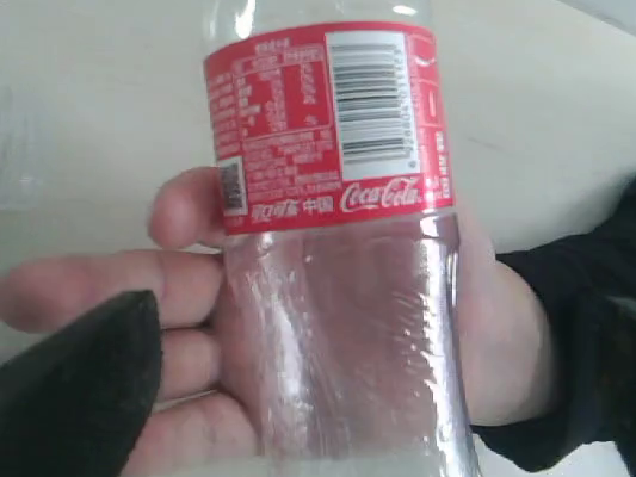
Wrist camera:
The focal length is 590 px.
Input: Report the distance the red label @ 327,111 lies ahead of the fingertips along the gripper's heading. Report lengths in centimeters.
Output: 1.7
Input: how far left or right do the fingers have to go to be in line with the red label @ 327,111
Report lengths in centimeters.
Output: left 1.2
